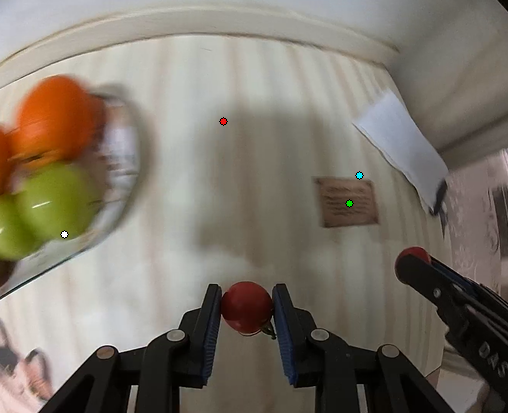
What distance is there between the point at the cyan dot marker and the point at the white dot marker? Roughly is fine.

267 millimeters

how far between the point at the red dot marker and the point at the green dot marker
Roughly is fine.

145 millimeters

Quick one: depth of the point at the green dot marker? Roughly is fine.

224 millimeters

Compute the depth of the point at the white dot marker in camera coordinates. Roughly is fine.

113 millimeters

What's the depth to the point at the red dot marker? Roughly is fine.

213 millimeters

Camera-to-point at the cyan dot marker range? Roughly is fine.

235 millimeters

